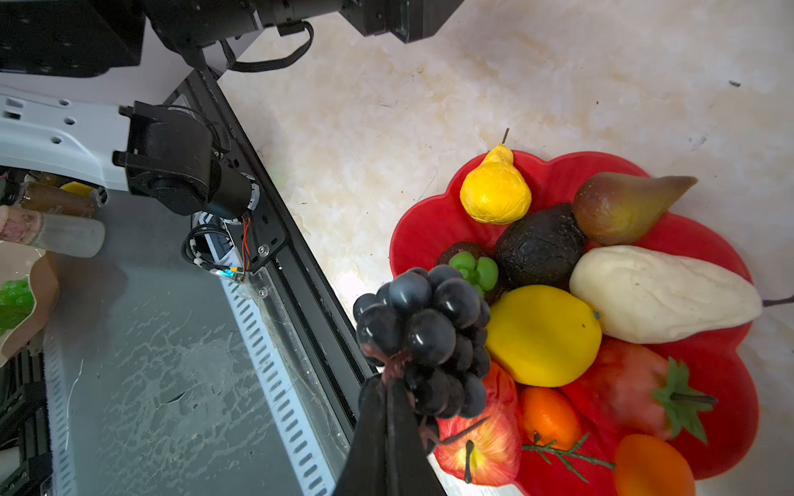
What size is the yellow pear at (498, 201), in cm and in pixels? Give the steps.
Actual size ≈ 5.1 cm
Endpoints: (480, 163), (508, 223)
Size in the image = √((508 − 480)² + (223 − 163)²) = 66 px
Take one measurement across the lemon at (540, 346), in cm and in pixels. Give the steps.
Actual size ≈ 6.9 cm
Endpoints: (533, 385), (553, 287)
Size in the image = √((553 − 533)² + (385 − 287)²) = 100 px
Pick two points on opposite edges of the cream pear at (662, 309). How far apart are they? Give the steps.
Actual size ≈ 5.5 cm
Endpoints: (656, 343), (674, 255)
Size in the image = √((674 − 656)² + (343 − 255)²) = 90 px
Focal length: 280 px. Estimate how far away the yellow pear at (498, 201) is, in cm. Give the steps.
Distance from the camera = focal length × actual size / size in the image = 280 × 5.1 / 66 = 21.6 cm
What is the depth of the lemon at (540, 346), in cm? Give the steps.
Distance from the camera = focal length × actual size / size in the image = 280 × 6.9 / 100 = 19.3 cm
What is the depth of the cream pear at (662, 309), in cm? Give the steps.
Distance from the camera = focal length × actual size / size in the image = 280 × 5.5 / 90 = 17.1 cm
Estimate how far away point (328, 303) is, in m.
0.329
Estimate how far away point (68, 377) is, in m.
0.451
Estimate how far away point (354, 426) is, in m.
0.290
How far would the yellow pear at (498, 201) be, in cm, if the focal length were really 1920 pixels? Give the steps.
Distance from the camera = focal length × actual size / size in the image = 1920 × 5.1 / 66 = 148.4 cm
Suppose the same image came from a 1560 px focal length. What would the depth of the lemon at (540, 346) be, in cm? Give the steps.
Distance from the camera = focal length × actual size / size in the image = 1560 × 6.9 / 100 = 107.6 cm
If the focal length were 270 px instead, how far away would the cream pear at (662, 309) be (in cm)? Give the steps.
Distance from the camera = focal length × actual size / size in the image = 270 × 5.5 / 90 = 16.5 cm
